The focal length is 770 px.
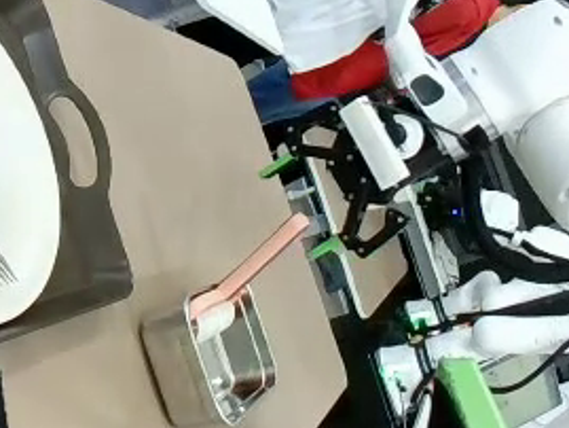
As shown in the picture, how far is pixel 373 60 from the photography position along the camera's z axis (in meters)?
2.126

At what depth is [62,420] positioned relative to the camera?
52.5 cm

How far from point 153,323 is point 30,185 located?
0.602 ft

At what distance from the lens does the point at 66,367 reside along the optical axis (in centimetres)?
55.3

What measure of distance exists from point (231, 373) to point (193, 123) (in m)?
0.347

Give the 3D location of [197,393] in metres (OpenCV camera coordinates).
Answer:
(-0.073, 0.154, 0.647)

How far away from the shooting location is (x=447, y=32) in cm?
206.6

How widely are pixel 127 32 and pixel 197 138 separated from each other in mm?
178

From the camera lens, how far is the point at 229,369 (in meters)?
0.816

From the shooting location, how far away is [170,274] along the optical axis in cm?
77.8

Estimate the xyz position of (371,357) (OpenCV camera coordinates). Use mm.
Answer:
(244, 397, 2112)

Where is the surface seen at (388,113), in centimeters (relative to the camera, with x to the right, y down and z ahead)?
(8.8, -8.4, 64.4)

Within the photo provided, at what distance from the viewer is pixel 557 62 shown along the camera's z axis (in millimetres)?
647

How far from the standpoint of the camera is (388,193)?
65.8cm

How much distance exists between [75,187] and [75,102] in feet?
0.247

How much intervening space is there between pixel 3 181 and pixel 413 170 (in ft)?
1.143

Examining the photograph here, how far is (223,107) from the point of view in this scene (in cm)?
114.3
